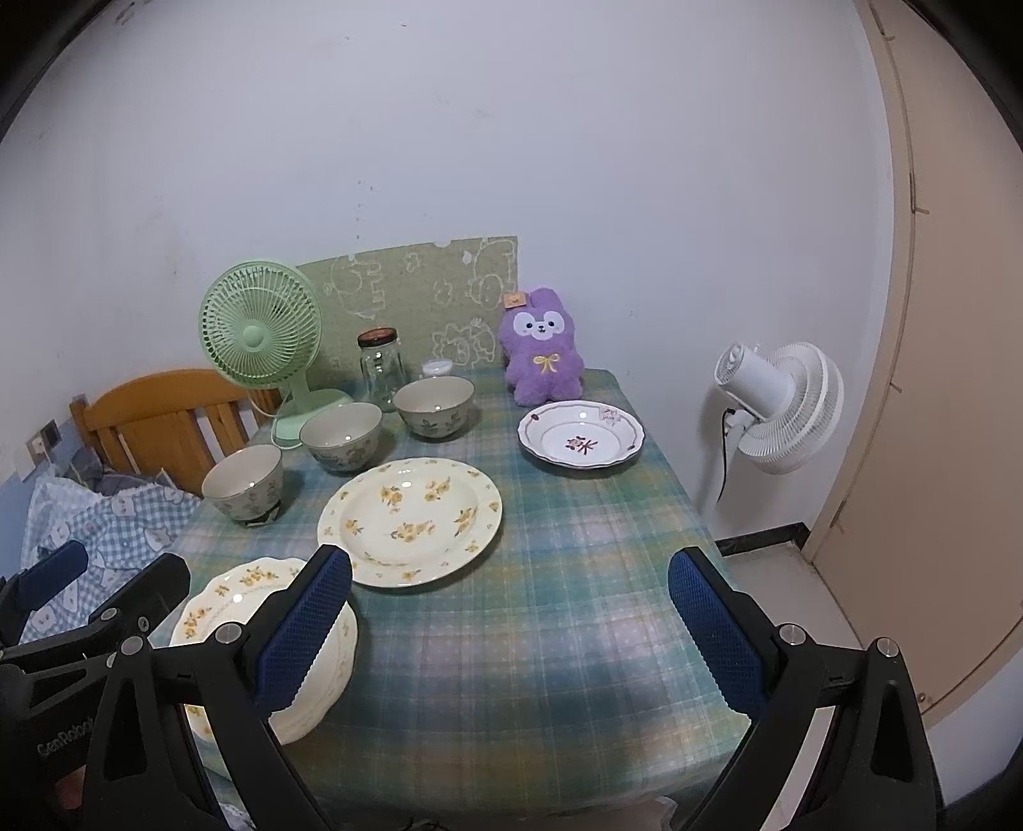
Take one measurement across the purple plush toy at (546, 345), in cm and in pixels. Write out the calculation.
Physical span ≈ 12.0 cm
Edge pixels: (505, 353), (573, 340)
Apparent span = √((573 − 505)² + (353 − 340)²) = 69 px
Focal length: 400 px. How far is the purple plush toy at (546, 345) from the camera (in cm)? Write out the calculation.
Depth = focal length × physical span ÷ apparent span = 400 × 12.0 ÷ 69 = 69.6 cm
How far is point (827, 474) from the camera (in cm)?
102.0
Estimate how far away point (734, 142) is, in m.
0.534
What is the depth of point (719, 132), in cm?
52.7
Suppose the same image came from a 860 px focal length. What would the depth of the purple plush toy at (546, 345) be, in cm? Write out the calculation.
Depth = focal length × physical span ÷ apparent span = 860 × 12.0 ÷ 69 = 149.6 cm
